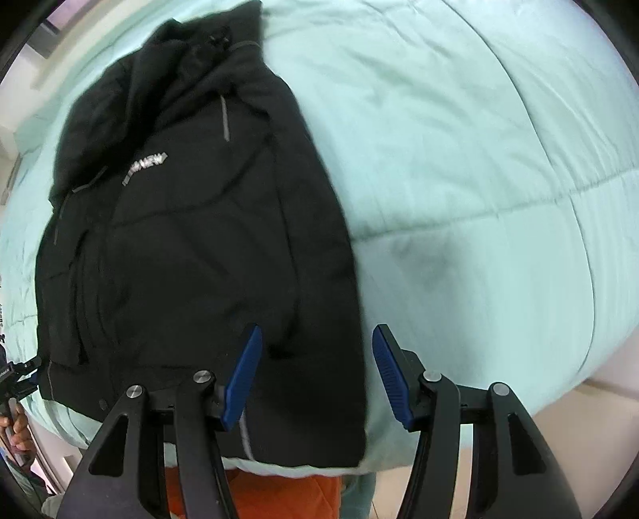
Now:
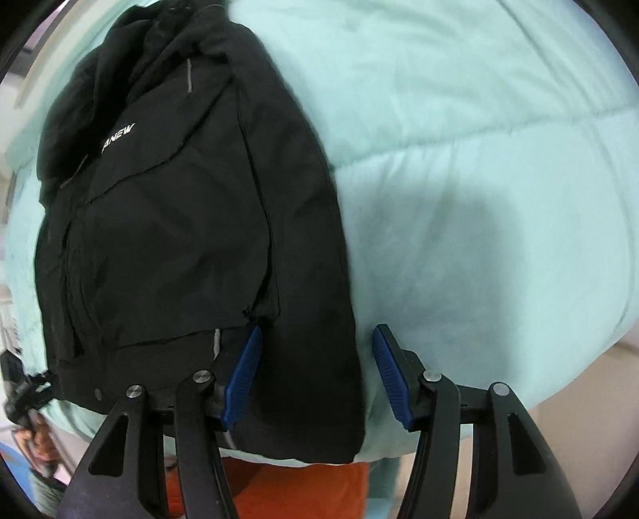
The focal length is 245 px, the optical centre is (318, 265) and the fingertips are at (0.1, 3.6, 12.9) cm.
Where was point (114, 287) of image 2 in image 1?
[137, 311]
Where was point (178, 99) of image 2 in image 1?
[217, 145]
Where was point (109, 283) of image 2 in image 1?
[131, 305]
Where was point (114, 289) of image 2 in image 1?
[137, 313]
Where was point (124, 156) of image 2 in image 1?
[156, 188]
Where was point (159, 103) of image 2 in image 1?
[195, 141]
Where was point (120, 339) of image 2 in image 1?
[139, 359]
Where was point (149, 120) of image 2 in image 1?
[184, 157]
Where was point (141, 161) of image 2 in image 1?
[176, 200]
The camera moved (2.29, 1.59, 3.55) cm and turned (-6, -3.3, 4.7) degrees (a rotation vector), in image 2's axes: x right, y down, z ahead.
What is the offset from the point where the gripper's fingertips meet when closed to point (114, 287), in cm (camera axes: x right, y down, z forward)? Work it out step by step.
Same point in image 1: (137, 311)
Lens distortion: too large to triangulate
Depth by eye ~ 13.5 cm
Right of the camera ~ -15.2 cm
Down from the camera ~ 1.6 cm
Offset = (right, down, depth) - fingertips = (-15.2, 1.6, 13.5) - (0.1, 3.6, 12.9) = (-15.3, -2.0, 0.6) cm
Between the fingers? no
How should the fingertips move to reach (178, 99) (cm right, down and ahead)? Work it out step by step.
Same point in image 1: (217, 145)
Lens distortion: too large to triangulate
Depth by eye ~ 13.8 cm
Right of the camera ~ -11.2 cm
Down from the camera ~ -13.3 cm
Offset = (right, down, depth) - fingertips = (-11.2, -13.3, 13.8) - (0.1, 3.6, 12.9) = (-11.3, -16.9, 0.9) cm
Between the fingers? no
